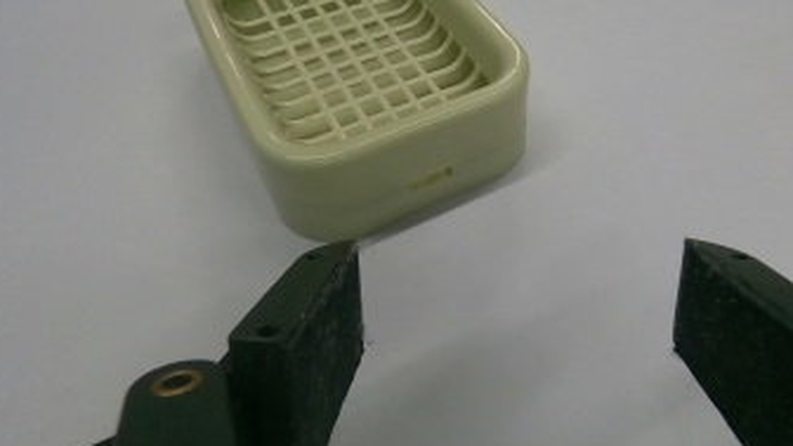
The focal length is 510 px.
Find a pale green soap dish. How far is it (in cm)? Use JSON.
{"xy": [371, 64], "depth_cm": 18.0}
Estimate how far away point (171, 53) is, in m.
0.204
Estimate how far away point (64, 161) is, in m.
0.173
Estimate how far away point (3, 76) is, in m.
0.196
